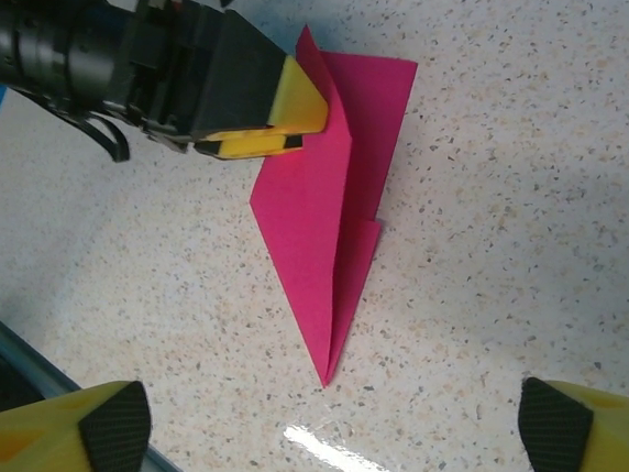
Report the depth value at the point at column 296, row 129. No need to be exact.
Close to 22 centimetres.

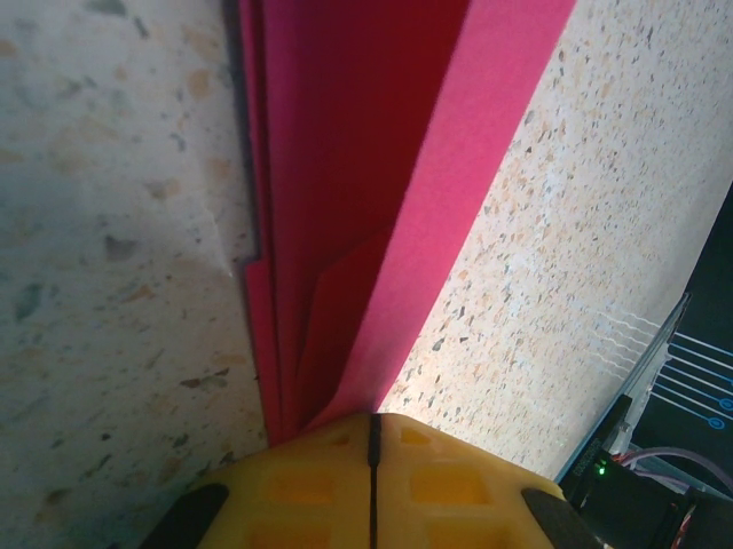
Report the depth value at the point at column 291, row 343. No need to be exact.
Close to 7 centimetres.

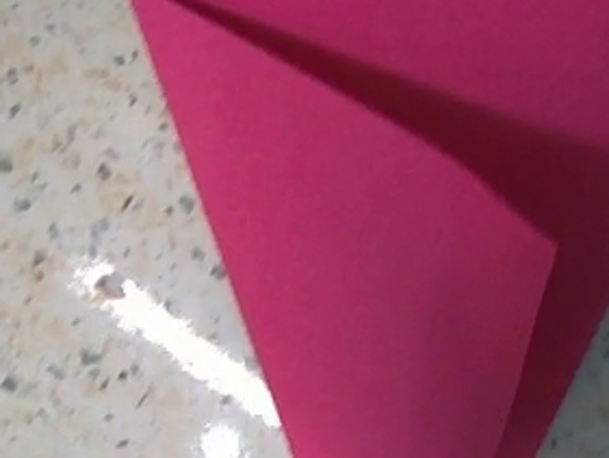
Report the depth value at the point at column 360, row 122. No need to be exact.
Close to 13 centimetres.

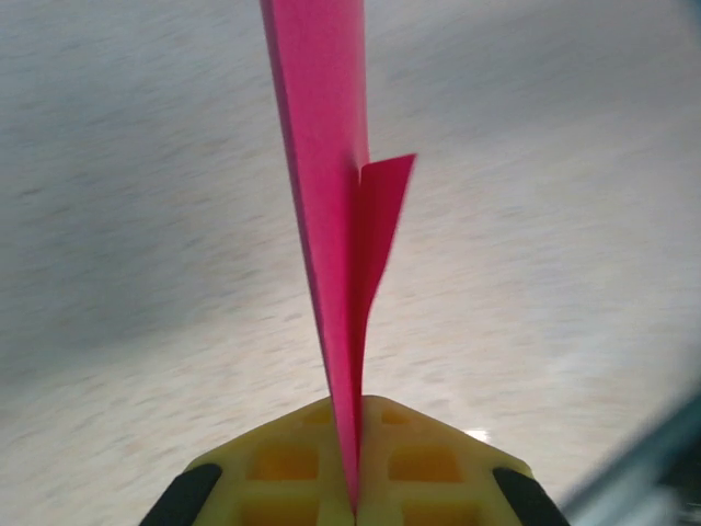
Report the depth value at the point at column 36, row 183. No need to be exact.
Close to 24 centimetres.

